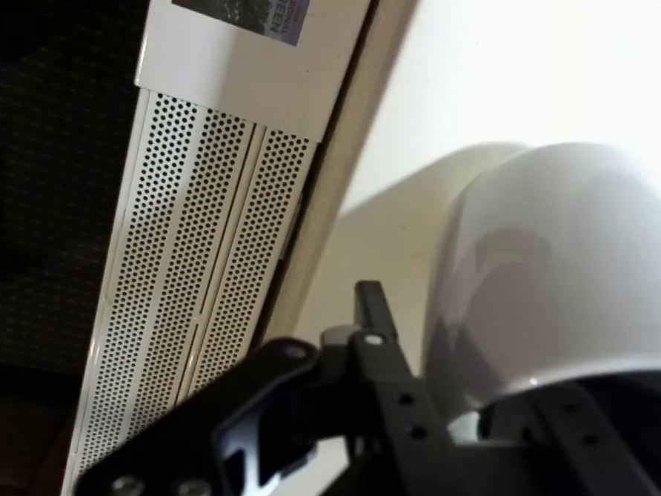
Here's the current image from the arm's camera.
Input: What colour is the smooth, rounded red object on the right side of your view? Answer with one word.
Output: White
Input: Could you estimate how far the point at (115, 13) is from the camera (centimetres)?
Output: 86.0 centimetres
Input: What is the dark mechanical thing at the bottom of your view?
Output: My black gripper
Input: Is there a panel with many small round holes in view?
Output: Yes, there is.
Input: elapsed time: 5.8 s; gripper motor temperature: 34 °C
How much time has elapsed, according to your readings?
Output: The elapsed time is 5.8 s.
